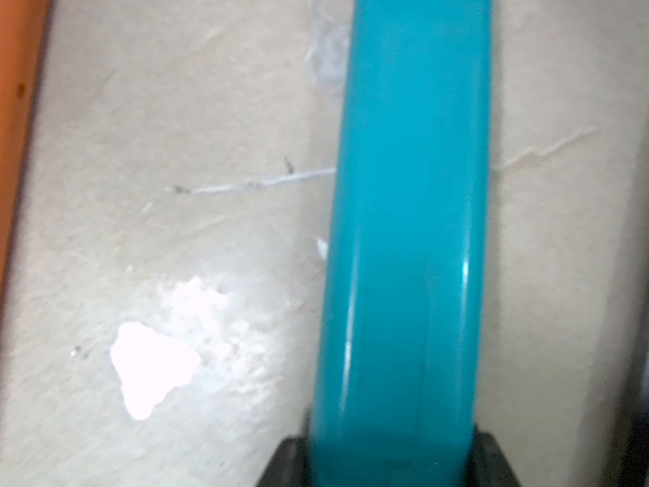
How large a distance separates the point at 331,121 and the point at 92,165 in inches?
1.88

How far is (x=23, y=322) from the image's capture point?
111 mm

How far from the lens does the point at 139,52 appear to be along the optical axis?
0.320 feet

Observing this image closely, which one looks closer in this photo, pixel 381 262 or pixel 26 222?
pixel 381 262

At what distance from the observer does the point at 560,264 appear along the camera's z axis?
0.090 metres

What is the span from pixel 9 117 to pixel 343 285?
67 mm

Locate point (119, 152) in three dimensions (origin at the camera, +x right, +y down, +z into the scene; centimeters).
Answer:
(-3.9, -1.7, 10.2)

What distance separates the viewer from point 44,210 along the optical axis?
10.6 cm

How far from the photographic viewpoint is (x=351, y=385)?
87 mm

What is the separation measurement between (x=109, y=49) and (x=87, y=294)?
45mm

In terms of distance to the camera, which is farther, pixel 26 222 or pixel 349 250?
pixel 26 222

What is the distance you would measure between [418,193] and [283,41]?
0.037 m

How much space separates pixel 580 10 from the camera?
3.23 inches

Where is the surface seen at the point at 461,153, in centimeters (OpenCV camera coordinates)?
(2.3, -1.4, 8.1)

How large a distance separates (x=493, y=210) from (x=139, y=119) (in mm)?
69

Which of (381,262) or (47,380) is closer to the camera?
(381,262)

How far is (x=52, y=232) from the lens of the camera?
4.20 inches

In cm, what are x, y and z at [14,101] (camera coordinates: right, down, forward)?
(-5.5, -2.5, 9.6)

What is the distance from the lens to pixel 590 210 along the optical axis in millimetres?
88

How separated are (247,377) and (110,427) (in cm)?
3.0

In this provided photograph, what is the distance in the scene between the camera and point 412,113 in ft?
0.268
